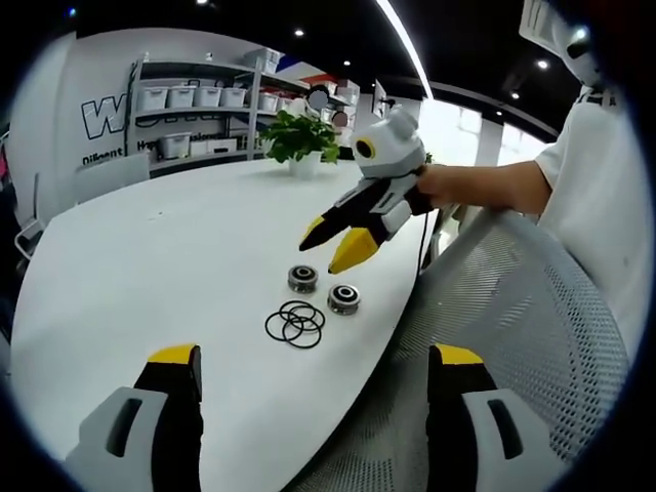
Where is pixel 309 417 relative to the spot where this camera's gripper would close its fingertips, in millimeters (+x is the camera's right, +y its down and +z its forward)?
(-17, 84, 28)

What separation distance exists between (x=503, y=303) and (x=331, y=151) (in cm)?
86.0

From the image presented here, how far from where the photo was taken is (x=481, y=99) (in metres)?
3.058

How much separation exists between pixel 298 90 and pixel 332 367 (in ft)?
12.547

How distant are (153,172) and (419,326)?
2.747m

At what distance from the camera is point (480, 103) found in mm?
3289

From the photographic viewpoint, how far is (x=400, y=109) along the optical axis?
0.190m

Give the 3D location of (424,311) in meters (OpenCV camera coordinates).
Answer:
(0.137, 0.084, 0.266)

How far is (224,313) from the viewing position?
23.5 cm

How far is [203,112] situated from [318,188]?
2042mm

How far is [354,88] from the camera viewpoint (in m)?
3.861

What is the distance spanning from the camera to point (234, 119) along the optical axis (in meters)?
2.420

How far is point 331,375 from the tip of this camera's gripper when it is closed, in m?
0.094

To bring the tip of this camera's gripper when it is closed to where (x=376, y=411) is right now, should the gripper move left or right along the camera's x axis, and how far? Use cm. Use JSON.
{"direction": "right", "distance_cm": 4.5}

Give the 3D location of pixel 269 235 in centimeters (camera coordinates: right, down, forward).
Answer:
(-11.0, -2.9, 42.2)

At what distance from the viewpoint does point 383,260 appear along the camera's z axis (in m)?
0.386

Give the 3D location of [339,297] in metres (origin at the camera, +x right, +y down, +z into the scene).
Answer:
(0.019, 0.059, 0.263)

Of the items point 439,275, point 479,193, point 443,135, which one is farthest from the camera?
point 443,135

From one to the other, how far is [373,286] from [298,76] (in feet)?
14.020

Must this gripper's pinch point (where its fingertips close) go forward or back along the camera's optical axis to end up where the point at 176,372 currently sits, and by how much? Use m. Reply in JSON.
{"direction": "back", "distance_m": 0.050}

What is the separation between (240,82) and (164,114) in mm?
1354

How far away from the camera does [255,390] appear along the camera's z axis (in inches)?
6.29

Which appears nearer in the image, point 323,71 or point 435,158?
point 323,71

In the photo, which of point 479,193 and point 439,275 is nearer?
point 479,193

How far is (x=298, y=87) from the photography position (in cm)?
267.1

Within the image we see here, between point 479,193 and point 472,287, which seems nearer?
point 472,287

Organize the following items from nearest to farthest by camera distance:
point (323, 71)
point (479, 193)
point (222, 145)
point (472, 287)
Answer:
point (472, 287) < point (479, 193) < point (222, 145) < point (323, 71)
